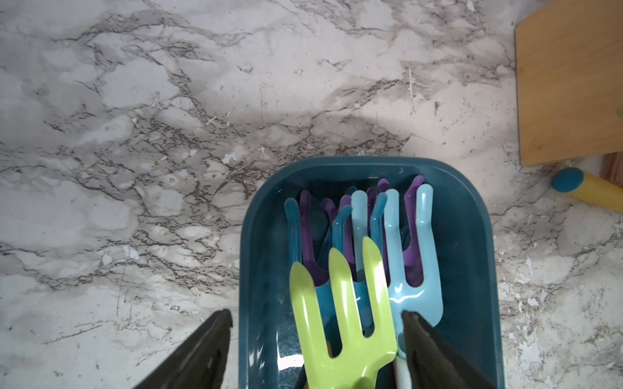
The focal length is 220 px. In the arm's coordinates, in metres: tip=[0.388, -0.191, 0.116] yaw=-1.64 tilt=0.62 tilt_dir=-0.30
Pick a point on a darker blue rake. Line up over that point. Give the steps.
Darker blue rake: pixel (293, 229)
Going straight down, the gripper lands at: (304, 296)
Error right in the image: about -0.007 m
Error up in the image: about 0.038 m
Image right, in the arm's axes = (cos(yaw), sin(yaw)) = (cos(-1.64), sin(-1.64)) = (-0.069, -0.998)
Image up, in the arm's axes = (-sin(yaw), cos(yaw)) = (0.998, -0.069)
Move = error right * image right + error up * image up = -0.007 * (-0.069, -0.998) + 0.038 * (0.998, -0.069) = (0.038, 0.004) m
New position = tip + move = (0.388, -0.191) + (0.038, 0.004) = (0.426, -0.187) m
Length of the move = sqrt(0.038^2 + 0.004^2) = 0.038 m
Lined up before the move (within 0.02 m)? 0.038 >= 0.02, so no
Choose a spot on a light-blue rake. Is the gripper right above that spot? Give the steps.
Light-blue rake: pixel (421, 305)
Going straight down, the gripper lands at: (304, 296)
Error right in the image: about 0.089 m
Error up in the image: about -0.016 m
Image right, in the arm's axes = (cos(yaw), sin(yaw)) = (cos(-1.64), sin(-1.64)) = (-0.069, -0.998)
Image up, in the arm's axes = (-sin(yaw), cos(yaw)) = (0.998, -0.069)
Move = error right * image right + error up * image up = 0.089 * (-0.069, -0.998) + (-0.016) * (0.998, -0.069) = (-0.022, -0.088) m
New position = tip + move = (0.388, -0.191) + (-0.022, -0.088) = (0.366, -0.279) m
Length of the move = sqrt((-0.022)^2 + (-0.088)^2) = 0.091 m
Lined up (within 0.02 m)? 0.091 >= 0.02, so no
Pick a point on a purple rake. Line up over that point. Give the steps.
Purple rake: pixel (413, 257)
Going straight down, the gripper lands at: (304, 296)
Error right in the image: about 0.089 m
Error up in the image: about 0.016 m
Image right, in the arm's axes = (cos(yaw), sin(yaw)) = (cos(-1.64), sin(-1.64)) = (-0.069, -0.998)
Image up, in the arm's axes = (-sin(yaw), cos(yaw)) = (0.998, -0.069)
Move = error right * image right + error up * image up = 0.089 * (-0.069, -0.998) + 0.016 * (0.998, -0.069) = (0.010, -0.090) m
New position = tip + move = (0.388, -0.191) + (0.010, -0.090) = (0.398, -0.281) m
Length of the move = sqrt(0.010^2 + (-0.090)^2) = 0.091 m
Lined up before the move (within 0.02 m)? 0.091 >= 0.02, so no
